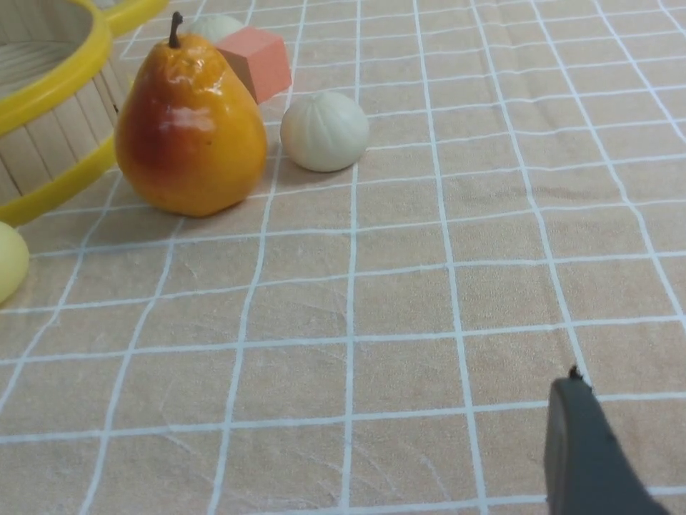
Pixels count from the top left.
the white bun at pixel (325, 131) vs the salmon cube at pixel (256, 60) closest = the white bun
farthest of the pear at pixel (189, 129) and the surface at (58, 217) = the surface at (58, 217)
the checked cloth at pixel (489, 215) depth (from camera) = 33 cm
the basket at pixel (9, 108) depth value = 35 cm
